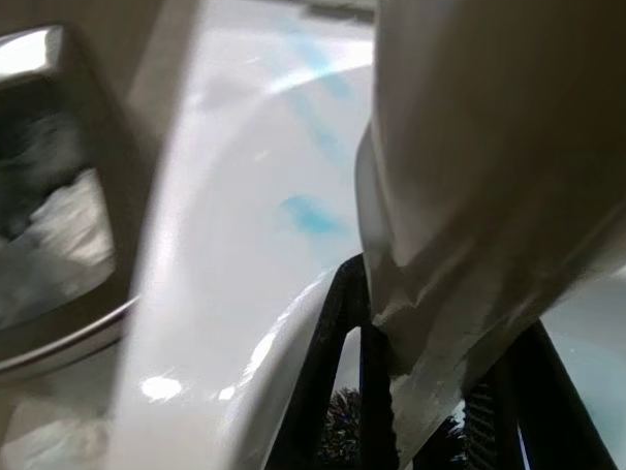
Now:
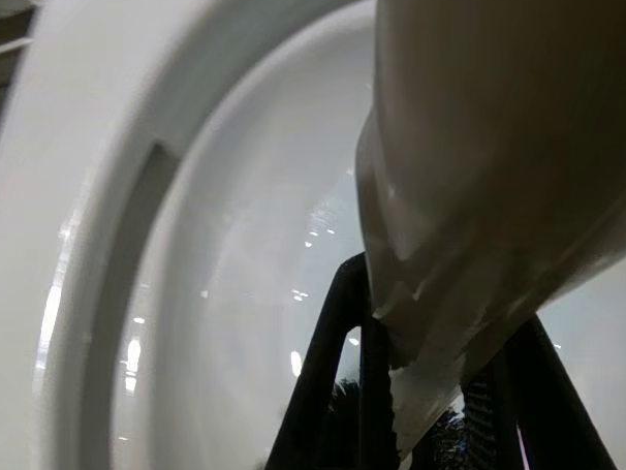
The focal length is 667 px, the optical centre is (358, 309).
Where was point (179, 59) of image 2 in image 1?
[255, 402]
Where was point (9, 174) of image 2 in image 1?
out of view
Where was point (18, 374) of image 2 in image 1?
out of view
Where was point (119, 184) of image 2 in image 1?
out of view
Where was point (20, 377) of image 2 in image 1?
out of view
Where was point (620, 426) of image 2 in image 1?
out of view
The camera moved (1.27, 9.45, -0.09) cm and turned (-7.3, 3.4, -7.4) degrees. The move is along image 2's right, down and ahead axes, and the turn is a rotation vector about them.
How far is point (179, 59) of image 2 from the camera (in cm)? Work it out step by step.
Match in image 1: (255, 402)
Lens distortion: small
Without the rotation = (255, 402) rotated by (7.3, -3.4, 7.4) degrees = (209, 301)
Disparity in y = 301 - 59 = 242 px
Pixels from centre = 301 - 309 = -8 px
Depth = (focal length * move down - pixels from centre * move ahead) / disparity = (667 * 9.45 - (-8) * (-0.09)) / 242 = (6303.15 - 0.72) / 242 = 6302.43 / 242 = 26.0 cm
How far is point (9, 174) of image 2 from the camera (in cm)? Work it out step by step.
Match in image 1: out of view, so can't triangulate
Depth by eye: about 24.4 cm
